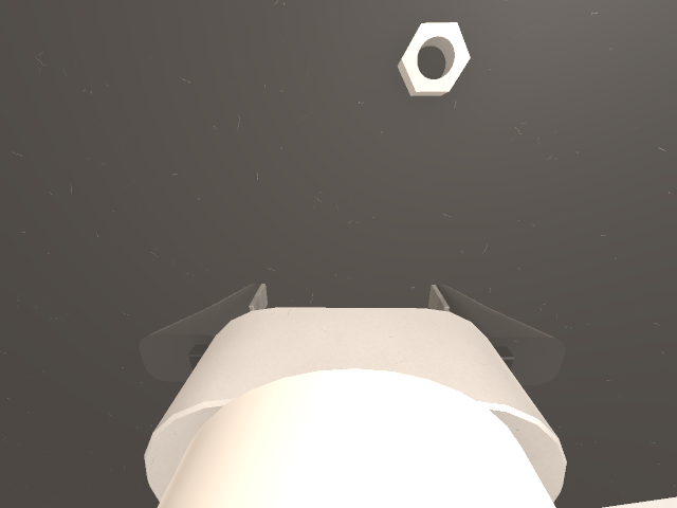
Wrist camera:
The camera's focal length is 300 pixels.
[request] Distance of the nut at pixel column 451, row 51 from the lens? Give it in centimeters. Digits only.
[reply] 20
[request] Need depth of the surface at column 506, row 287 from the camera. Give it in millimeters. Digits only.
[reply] 271
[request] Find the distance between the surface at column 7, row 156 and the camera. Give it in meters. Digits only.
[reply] 0.25
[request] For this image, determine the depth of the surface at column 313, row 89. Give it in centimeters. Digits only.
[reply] 22
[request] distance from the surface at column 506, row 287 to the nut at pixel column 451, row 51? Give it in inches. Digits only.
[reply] 8
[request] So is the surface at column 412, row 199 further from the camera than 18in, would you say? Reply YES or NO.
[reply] NO
